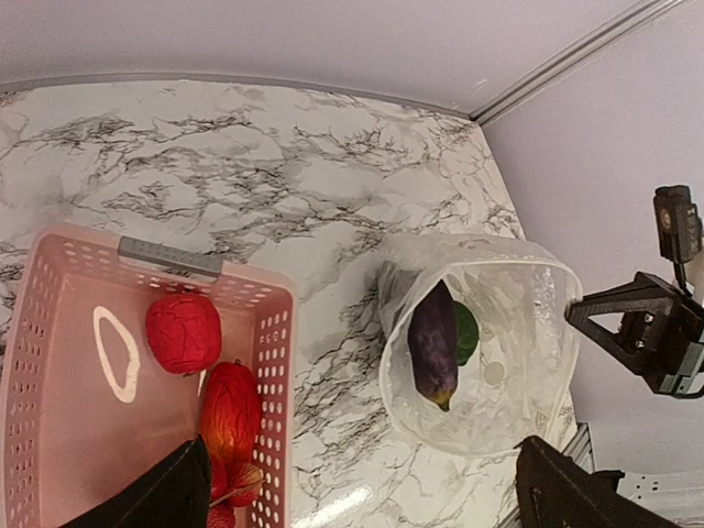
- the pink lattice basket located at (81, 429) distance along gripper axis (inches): 3.6
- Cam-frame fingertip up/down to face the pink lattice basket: down
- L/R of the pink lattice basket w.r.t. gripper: left
